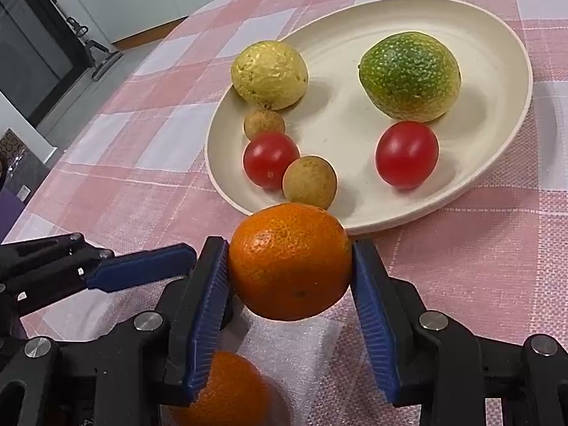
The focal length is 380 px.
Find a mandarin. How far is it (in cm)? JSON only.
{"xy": [289, 252], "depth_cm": 10.5}
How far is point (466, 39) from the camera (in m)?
0.219
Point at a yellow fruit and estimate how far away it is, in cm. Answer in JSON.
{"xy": [269, 73], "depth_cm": 23.1}
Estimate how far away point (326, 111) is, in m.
0.240
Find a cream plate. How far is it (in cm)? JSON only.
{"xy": [334, 124], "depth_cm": 22.9}
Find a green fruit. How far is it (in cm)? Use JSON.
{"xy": [410, 73], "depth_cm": 16.9}
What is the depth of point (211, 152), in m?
0.225
